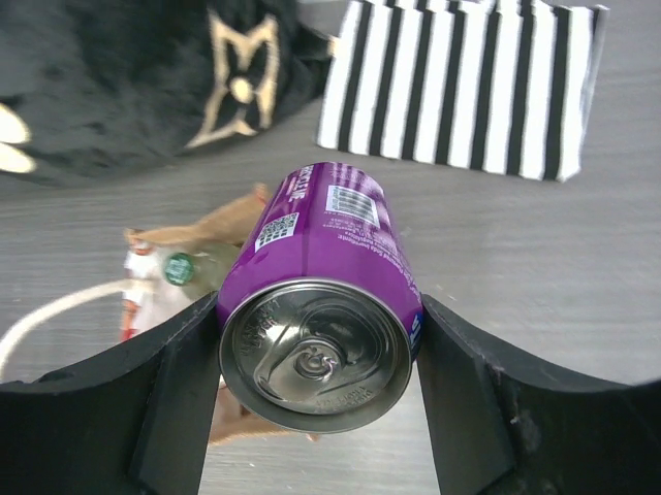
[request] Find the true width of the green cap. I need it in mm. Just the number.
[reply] 25
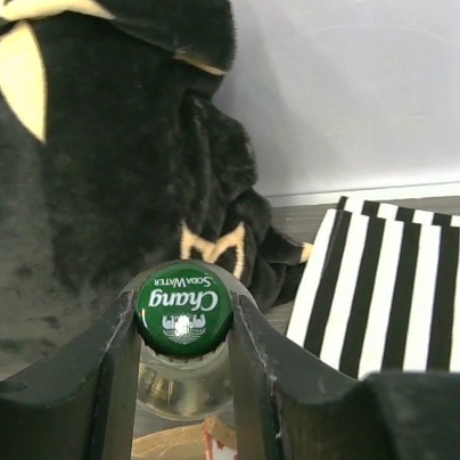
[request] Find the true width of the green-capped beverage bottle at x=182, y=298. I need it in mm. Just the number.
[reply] 23
